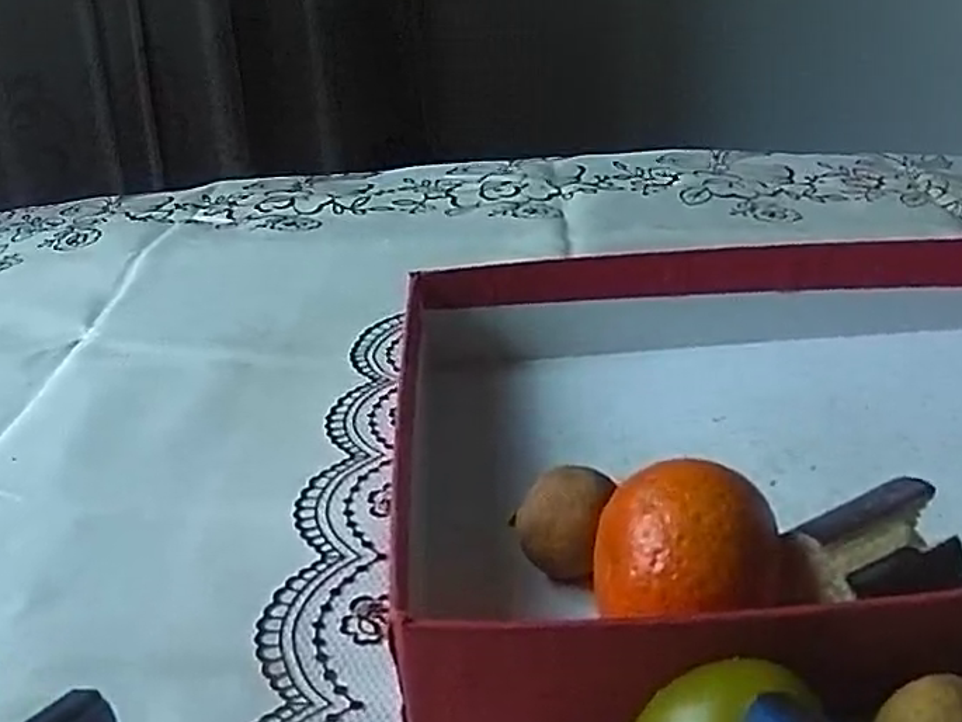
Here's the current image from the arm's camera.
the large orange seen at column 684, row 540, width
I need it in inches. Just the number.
1.4
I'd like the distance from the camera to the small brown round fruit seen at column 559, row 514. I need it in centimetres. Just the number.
23.8
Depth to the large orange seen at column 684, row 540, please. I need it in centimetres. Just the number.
19.3
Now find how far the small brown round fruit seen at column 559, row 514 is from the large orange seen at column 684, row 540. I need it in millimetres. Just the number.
49
